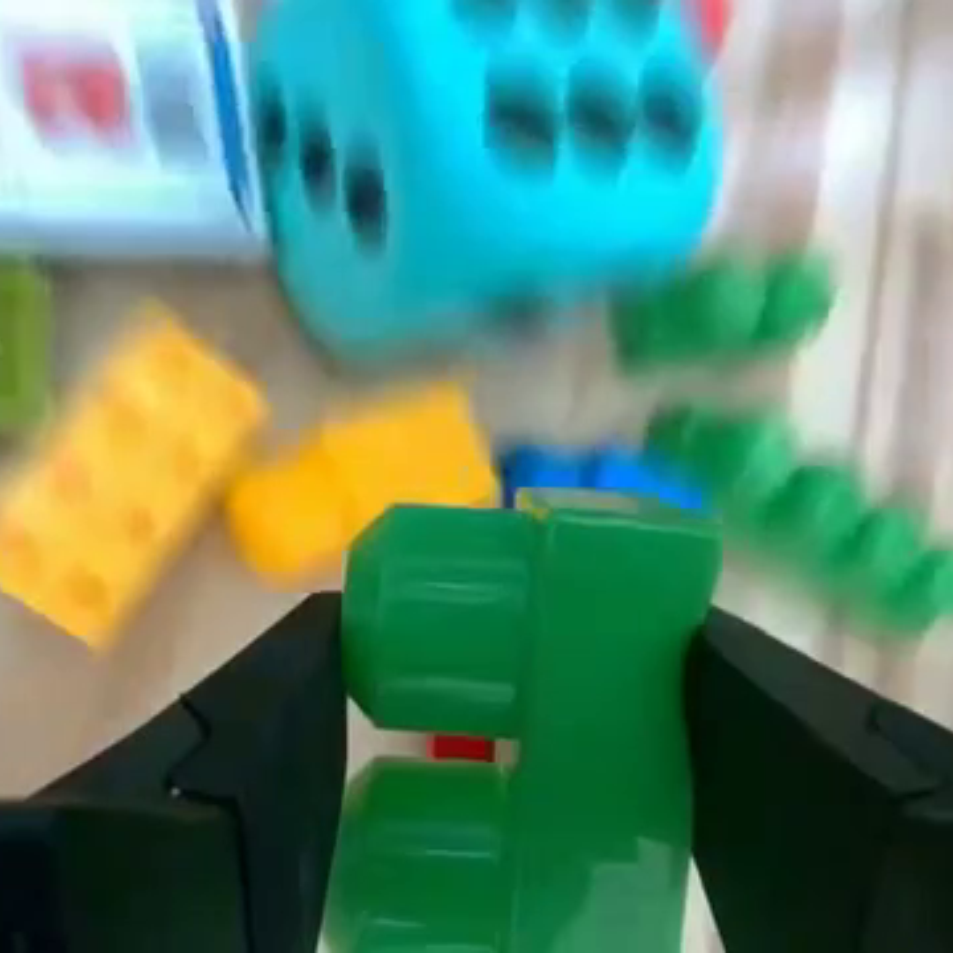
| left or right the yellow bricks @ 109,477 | left |
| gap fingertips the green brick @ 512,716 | 2 centimeters |
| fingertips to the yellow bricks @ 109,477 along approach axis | 7 centimeters |
